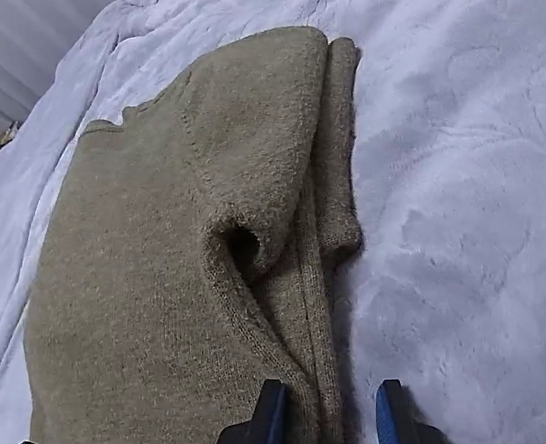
If you measured from the camera, how much farther would pixel [98, 410] be than pixel [516, 211]?
4.1 centimeters.
Give me the depth of pixel [299, 333].
12.5 centimeters.
What's the spatial distance between pixel [153, 422] and pixel [6, 259]?
49.7 centimeters.
the depth at pixel [6, 259]?
49.1 centimeters.
distance camera pixel [153, 422]
13.1 centimeters.
Find the distance between pixel [287, 428] and the camera.
10.4 centimeters.
Distance of pixel [357, 390] from the lens?
11.0 centimeters.
